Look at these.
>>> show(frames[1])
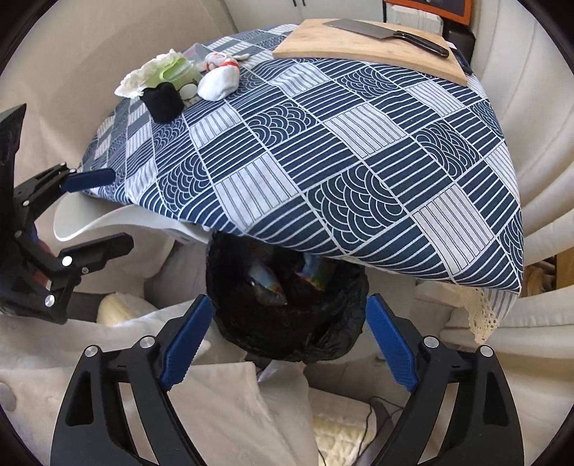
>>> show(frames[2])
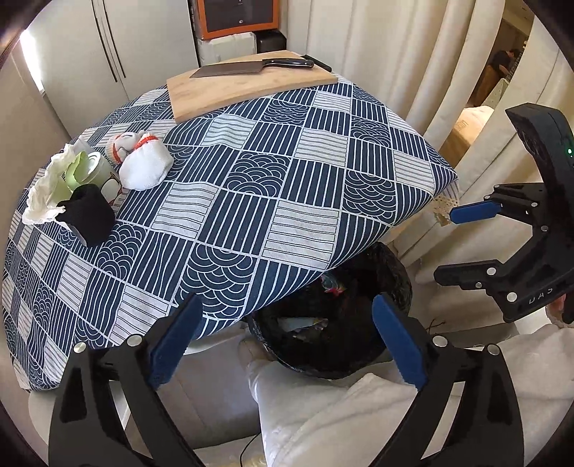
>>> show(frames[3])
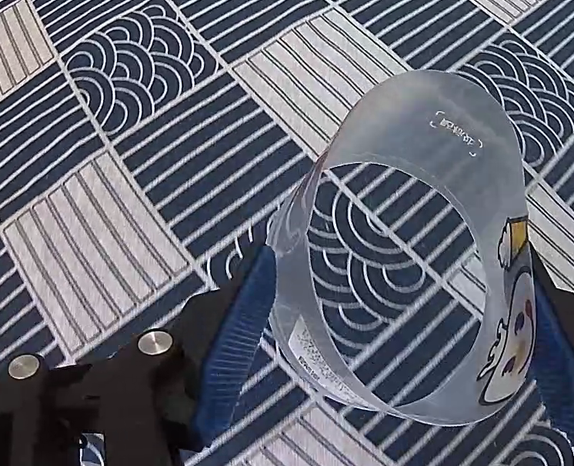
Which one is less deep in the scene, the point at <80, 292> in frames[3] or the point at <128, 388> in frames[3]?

The point at <128, 388> in frames[3].

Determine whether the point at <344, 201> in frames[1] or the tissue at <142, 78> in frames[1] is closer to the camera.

The point at <344, 201> in frames[1].

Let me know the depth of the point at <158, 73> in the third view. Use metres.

Approx. 0.235 m.

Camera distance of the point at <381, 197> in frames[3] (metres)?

Approx. 0.212 m.

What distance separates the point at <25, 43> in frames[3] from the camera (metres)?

Approx. 0.245 m.

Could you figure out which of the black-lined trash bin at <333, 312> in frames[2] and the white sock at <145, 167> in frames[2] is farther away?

The black-lined trash bin.

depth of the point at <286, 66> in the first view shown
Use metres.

Approx. 0.297 m.

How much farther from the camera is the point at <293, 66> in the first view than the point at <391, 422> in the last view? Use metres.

0.104 m.

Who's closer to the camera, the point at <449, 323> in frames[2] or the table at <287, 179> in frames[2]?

The table at <287, 179> in frames[2].

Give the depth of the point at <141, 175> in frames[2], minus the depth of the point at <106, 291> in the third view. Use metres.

0.042 m.

